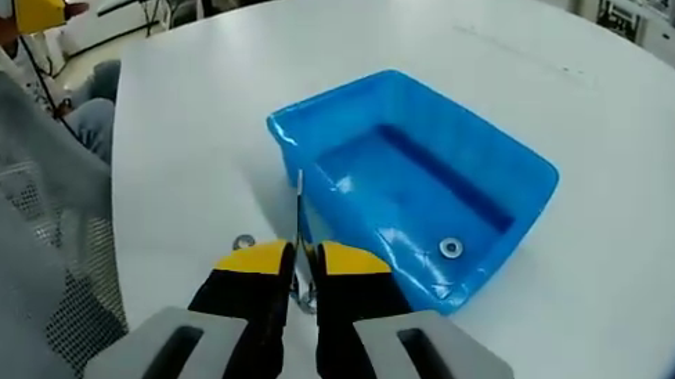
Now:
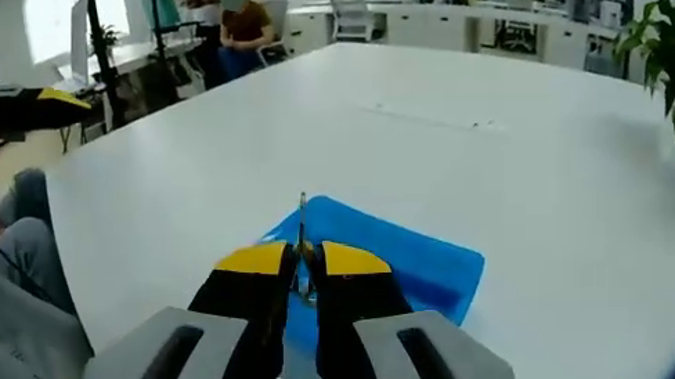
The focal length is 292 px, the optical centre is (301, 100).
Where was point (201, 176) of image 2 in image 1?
[277, 56]
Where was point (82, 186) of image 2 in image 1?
[156, 60]
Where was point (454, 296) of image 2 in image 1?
[509, 219]
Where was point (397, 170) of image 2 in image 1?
[478, 84]
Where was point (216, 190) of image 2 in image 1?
[289, 68]
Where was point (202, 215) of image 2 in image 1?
[269, 87]
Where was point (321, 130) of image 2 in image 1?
[408, 36]
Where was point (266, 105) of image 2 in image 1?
[357, 10]
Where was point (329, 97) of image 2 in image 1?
[422, 13]
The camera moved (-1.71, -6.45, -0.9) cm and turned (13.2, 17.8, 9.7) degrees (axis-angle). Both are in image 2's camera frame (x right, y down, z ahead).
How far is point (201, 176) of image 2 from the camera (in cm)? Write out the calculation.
Match in image 1: (277, 56)
Lens distortion: too large to triangulate
Depth ~ 40.7 cm
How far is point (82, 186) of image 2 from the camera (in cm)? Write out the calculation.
Match in image 1: (156, 60)
Lens distortion: too large to triangulate
Depth ~ 38.8 cm
